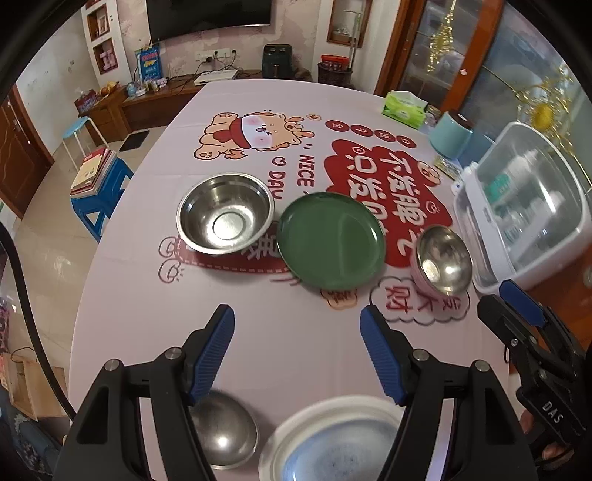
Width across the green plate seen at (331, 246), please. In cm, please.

17.8cm wide.

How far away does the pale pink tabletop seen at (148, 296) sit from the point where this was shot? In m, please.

0.305m.

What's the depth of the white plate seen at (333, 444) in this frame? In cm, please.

Its depth is about 22.8cm.

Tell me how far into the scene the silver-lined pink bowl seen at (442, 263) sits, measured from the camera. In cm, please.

Roughly 32.9cm.

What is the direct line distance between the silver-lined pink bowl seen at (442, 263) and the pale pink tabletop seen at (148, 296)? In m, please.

Straight line: 0.488m.

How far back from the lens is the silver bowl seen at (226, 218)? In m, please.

Roughly 0.377m.

